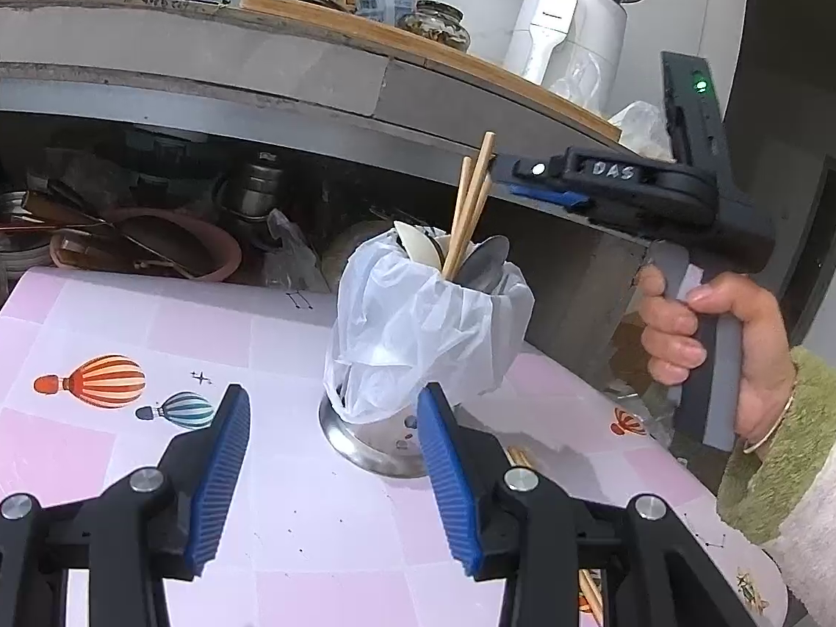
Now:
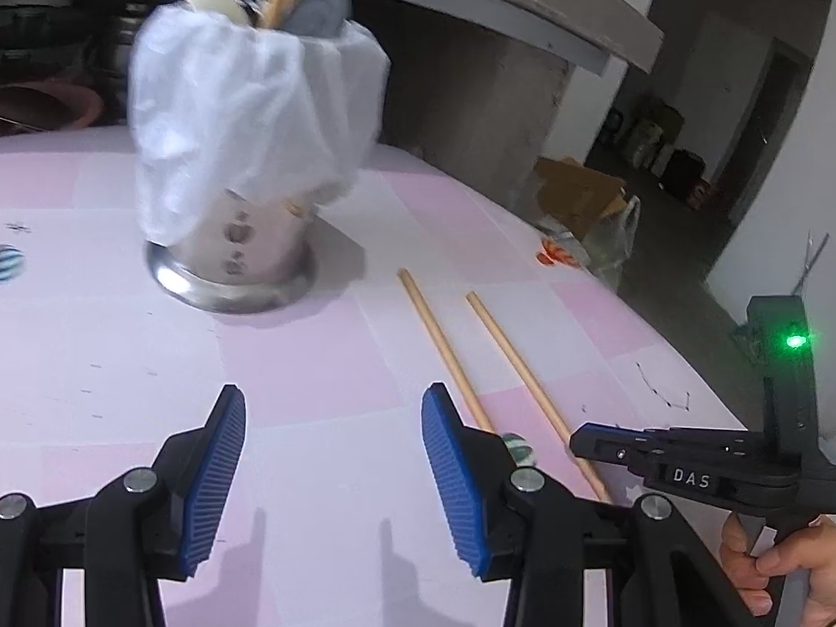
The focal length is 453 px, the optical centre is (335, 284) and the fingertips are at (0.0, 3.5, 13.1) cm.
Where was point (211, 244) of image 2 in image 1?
[391, 427]
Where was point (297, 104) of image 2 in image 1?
[484, 345]
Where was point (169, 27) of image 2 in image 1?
[389, 267]
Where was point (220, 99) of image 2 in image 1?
[434, 340]
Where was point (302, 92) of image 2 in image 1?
[488, 336]
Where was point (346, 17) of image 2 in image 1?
[505, 259]
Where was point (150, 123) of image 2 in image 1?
[361, 335]
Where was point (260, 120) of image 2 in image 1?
[459, 357]
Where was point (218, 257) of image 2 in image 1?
[394, 436]
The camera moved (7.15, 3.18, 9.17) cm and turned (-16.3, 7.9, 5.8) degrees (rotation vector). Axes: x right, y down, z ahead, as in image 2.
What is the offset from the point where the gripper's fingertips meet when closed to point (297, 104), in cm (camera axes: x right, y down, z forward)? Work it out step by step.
Match in image 1: (484, 345)
Lens distortion: too large to triangulate
Depth: about 18.9 cm
Right of the camera: about -1.7 cm
Down from the camera: about -8.0 cm
Offset = (right, down, depth) - fingertips = (-1.7, -8.0, 18.9) - (0.0, 3.5, 13.1) = (-1.7, -11.5, 5.8) cm
Between the fingers? no
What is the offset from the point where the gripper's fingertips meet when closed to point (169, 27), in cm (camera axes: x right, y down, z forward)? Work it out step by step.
Match in image 1: (389, 267)
Lens distortion: too large to triangulate
Depth: about 18.4 cm
Right of the camera: about -8.1 cm
Down from the camera: about -12.5 cm
Offset = (right, down, depth) - fingertips = (-8.1, -12.5, 18.4) - (0.0, 3.5, 13.1) = (-8.1, -16.0, 5.3) cm
Between the fingers? no
